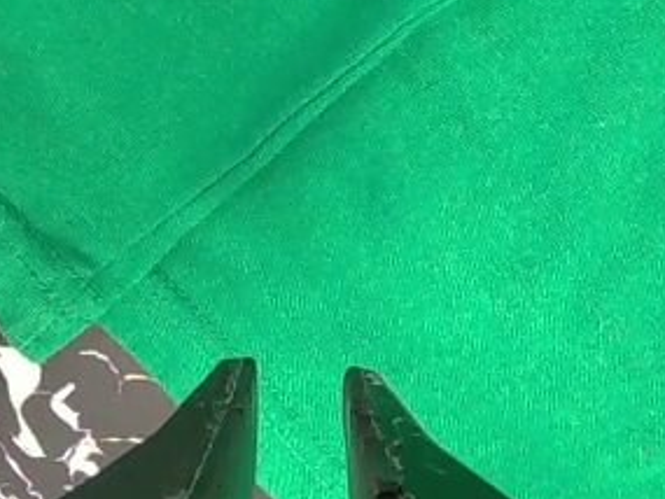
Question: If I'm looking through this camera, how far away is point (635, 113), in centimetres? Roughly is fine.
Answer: Somewhere near 16cm.

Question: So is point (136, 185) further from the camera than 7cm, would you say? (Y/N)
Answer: Y

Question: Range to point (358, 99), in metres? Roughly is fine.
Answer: About 0.17m from the camera.

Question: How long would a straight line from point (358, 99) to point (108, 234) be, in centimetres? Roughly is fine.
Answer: It comes to 6cm.

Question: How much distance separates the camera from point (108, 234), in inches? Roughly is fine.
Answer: 7in.

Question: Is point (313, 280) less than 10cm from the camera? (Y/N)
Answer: N

